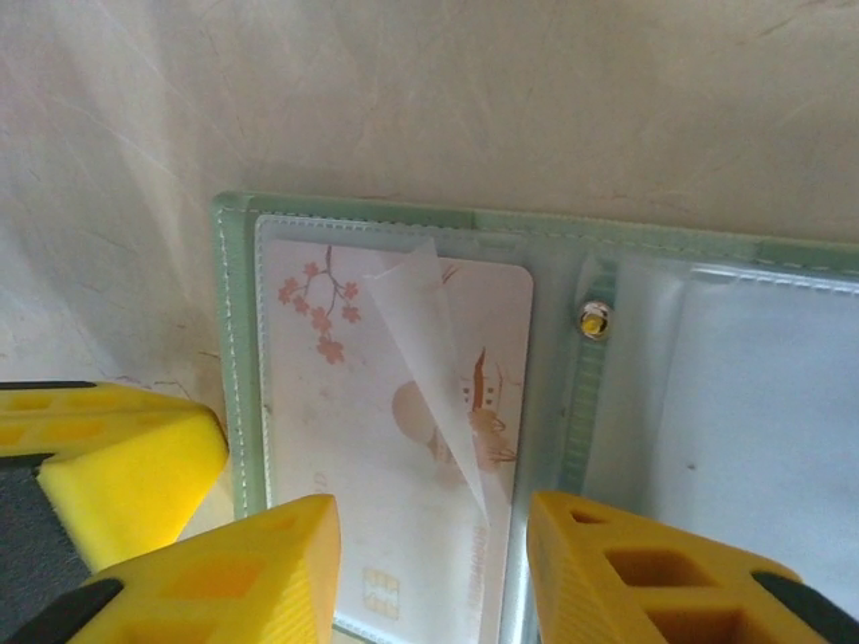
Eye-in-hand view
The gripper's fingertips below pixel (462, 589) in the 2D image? No
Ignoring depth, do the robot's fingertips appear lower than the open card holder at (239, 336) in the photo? Yes
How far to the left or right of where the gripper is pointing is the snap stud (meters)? Right: 0.025 m
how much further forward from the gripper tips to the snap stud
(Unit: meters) About 0.006 m
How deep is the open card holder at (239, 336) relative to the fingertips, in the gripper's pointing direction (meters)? About 0.037 m
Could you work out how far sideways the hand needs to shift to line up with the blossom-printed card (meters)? Left: 0.019 m
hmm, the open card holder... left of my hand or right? Left
